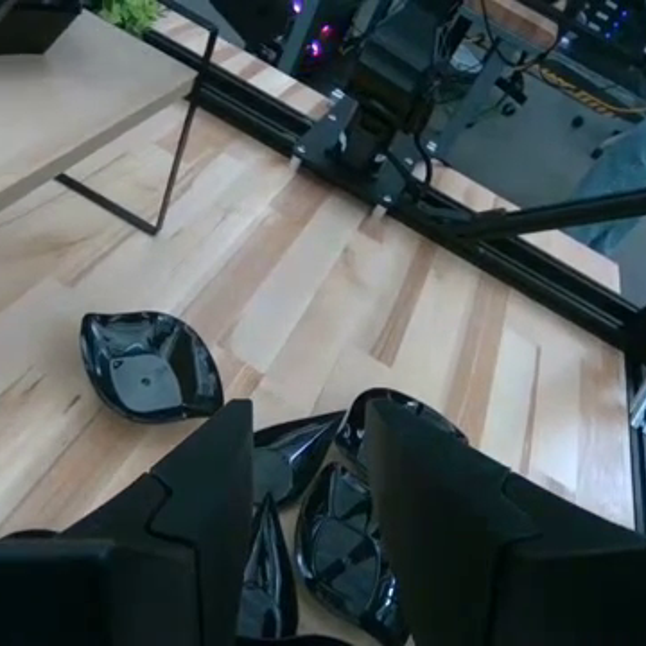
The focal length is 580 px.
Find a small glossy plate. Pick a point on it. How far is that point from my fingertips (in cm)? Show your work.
Where the fingertips would meet: at (314, 430), depth ≈ 11.0 cm
Small glossy plate: at (146, 357), depth ≈ 38.1 cm
Forward = object depth − fingertip depth = 38.1 − 11.0 = 27.1 cm
Right of the fingertips ≈ -8.5 cm
Down from the fingertips ≈ 0.0 cm
Distance = √(forward² + right² + down²) = √(27.1² + (-8.5)² + 0.0²) = 28.4 cm
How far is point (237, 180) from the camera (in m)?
0.597
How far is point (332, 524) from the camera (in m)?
0.350
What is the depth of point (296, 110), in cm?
69.6
